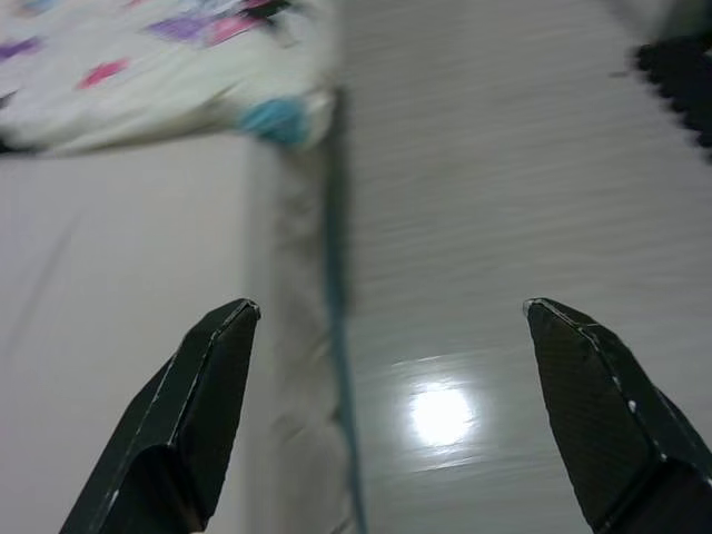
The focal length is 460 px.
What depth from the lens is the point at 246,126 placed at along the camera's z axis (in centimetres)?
57.4

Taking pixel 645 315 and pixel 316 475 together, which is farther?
pixel 645 315

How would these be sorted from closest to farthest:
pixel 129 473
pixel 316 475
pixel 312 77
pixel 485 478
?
1. pixel 129 473
2. pixel 316 475
3. pixel 312 77
4. pixel 485 478

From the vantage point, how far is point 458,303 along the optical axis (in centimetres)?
92.9

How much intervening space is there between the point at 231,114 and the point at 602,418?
572 mm

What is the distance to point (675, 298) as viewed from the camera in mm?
862

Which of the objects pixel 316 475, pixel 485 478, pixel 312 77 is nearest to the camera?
pixel 316 475

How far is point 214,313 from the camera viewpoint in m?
0.098

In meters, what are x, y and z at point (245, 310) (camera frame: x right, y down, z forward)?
(-0.026, 0.010, 0.104)

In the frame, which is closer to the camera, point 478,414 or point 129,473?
point 129,473

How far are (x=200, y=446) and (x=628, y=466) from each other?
2.64 inches

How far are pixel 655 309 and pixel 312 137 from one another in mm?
706

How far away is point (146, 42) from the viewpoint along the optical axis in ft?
2.211

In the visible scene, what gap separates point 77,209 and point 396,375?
23.09 inches

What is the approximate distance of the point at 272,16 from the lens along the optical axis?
697 millimetres

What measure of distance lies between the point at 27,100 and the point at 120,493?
77.1 cm

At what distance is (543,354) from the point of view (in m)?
0.105

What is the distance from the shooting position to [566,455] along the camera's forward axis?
0.091 meters

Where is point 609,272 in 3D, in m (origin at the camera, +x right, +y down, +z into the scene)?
(0.486, 0.012, 0.913)

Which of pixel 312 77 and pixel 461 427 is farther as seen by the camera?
pixel 461 427

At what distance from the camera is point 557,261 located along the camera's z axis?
0.942 m

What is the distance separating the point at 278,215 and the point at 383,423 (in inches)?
18.83

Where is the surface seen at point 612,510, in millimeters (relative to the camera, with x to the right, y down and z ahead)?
(40, 40, 75)
